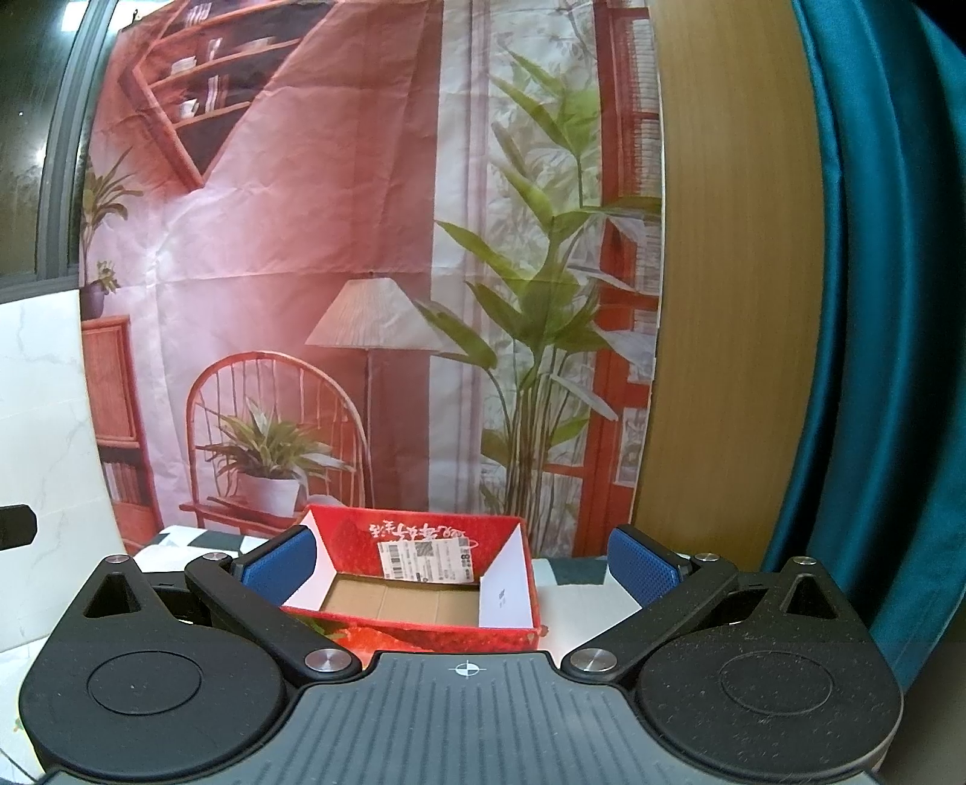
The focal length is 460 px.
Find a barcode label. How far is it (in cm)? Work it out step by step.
Position in the image: (407, 560)
Edge pixels: (381, 564), (471, 559)
Size in pixels = √((471 − 381)² + (564 − 559)²) = 90 px
Physical size ≈ 13.5 cm
Depth = focal length × physical size ÷ size in pixels = 460 × 13.5 ÷ 90 = 69.0 cm
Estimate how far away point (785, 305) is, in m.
0.566
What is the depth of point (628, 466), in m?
0.763
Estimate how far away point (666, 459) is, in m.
0.740
